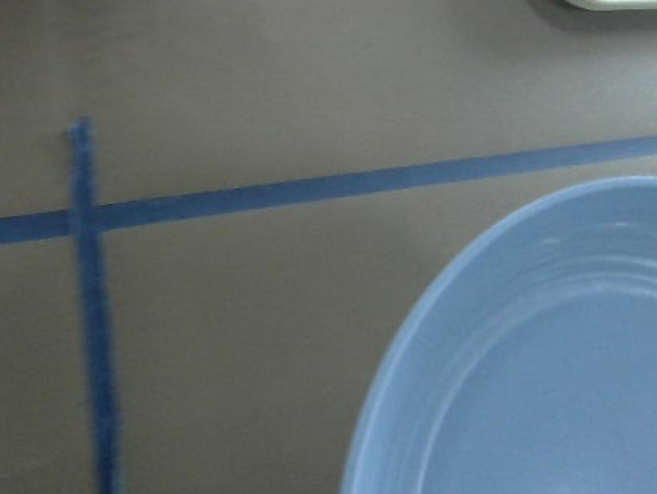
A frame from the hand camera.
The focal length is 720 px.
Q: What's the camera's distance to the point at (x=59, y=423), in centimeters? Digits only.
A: 23.2
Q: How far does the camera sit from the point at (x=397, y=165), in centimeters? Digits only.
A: 30.4
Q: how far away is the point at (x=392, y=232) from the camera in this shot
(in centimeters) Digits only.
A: 29.4
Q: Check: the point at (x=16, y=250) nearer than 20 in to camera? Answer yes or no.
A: yes
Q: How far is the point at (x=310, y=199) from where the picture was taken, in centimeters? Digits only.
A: 28.6
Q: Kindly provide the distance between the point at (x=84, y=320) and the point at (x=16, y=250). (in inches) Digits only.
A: 1.3
